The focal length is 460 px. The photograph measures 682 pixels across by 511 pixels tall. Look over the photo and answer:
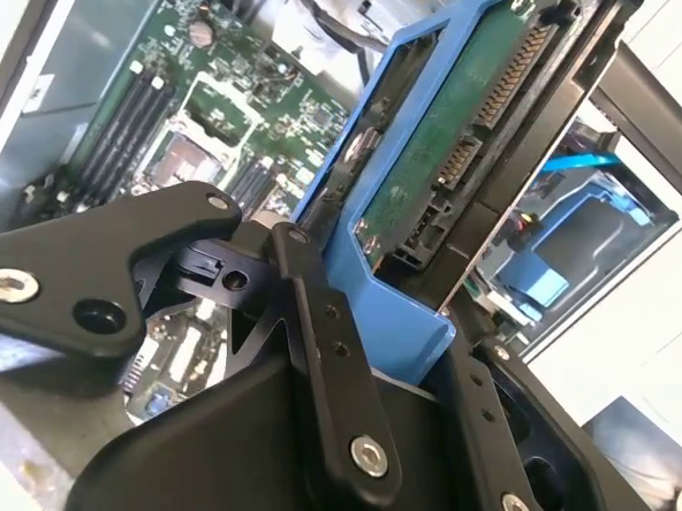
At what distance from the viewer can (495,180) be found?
4.39 inches

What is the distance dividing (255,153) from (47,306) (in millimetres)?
399

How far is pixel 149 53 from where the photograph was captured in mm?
409

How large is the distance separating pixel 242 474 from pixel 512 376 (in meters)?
0.07

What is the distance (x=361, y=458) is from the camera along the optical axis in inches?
2.55

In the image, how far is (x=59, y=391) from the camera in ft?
0.21

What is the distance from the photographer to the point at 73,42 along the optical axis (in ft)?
0.99

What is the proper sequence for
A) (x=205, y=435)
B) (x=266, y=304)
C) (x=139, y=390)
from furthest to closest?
(x=139, y=390)
(x=266, y=304)
(x=205, y=435)

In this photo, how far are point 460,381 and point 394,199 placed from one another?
52mm

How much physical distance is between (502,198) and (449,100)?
0.098 feet

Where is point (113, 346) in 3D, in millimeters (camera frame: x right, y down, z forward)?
(-32, 13, 64)

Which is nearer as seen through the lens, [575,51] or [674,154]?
[575,51]

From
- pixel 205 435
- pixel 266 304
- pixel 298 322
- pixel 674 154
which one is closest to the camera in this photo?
pixel 205 435

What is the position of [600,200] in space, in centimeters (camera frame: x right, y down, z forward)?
(22.7, -4.8, 39.5)

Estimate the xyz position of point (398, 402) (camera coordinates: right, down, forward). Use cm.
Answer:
(1.2, 3.0, 9.4)

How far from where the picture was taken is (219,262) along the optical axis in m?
0.11

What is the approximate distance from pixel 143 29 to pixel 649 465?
1.20m

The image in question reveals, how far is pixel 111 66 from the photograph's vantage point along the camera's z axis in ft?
1.29

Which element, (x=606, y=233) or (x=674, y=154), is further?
(x=606, y=233)

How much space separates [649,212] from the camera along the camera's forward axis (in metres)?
0.33

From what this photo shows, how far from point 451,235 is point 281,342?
0.05 meters

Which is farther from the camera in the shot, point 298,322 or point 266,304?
point 266,304

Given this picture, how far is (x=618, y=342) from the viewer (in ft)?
1.94
